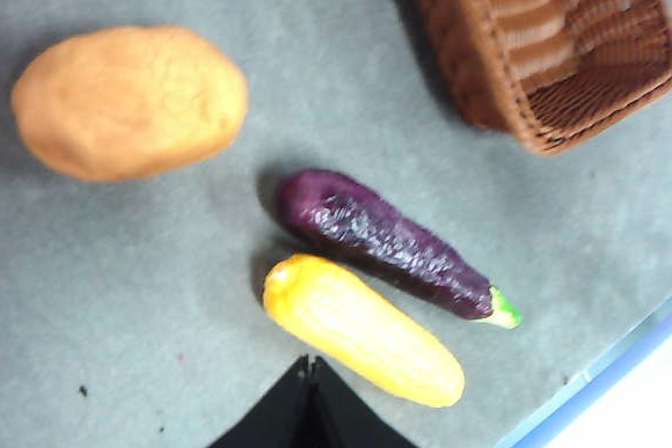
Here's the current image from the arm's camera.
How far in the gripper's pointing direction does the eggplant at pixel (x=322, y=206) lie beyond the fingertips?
12.7 centimetres.

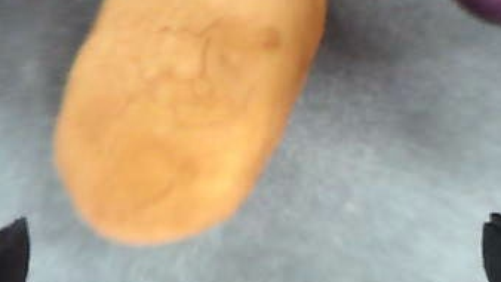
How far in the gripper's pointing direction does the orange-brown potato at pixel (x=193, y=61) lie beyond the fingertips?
3.5 centimetres.

